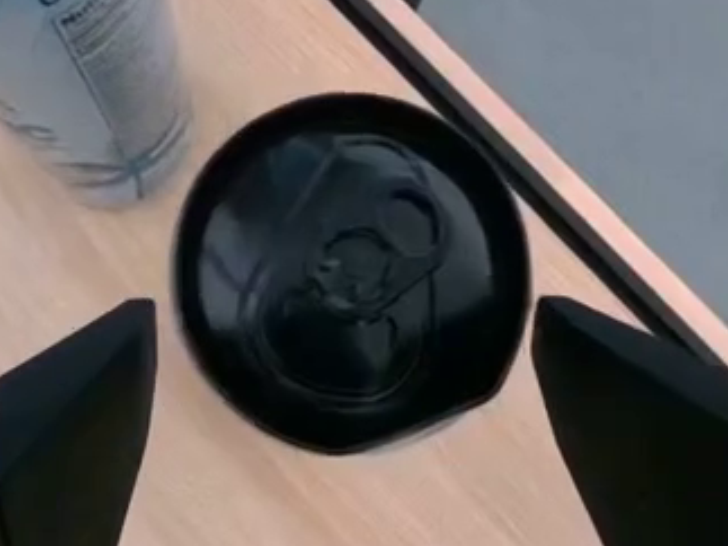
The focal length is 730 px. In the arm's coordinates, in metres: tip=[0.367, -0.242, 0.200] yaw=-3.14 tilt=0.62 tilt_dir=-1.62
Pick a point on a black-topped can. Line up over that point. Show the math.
Black-topped can: pixel (350, 276)
Where the gripper would land: (358, 323)
Gap right in the picture ≈ -0.002 m
Gap up in the picture ≈ 0.007 m
Picture right, in the arm's axes = (cos(yaw), sin(yaw)) = (cos(-3.14), sin(-3.14)) = (-1.000, -0.002)
Picture up, in the arm's axes = (-sin(yaw), cos(yaw)) = (0.002, -1.000)
Move = gap right · picture right + gap up · picture up = -0.002 · (-1.000, -0.002) + 0.007 · (0.002, -1.000) = (0.002, -0.007) m
Target = tip + move = (0.367, -0.242) + (0.002, -0.007) = (0.369, -0.249) m
Length of the move = √(0.002² + (-0.007)²) = 0.007 m
Lined up before moving (within 0.02 m)? 0.007 < 0.02, so yes
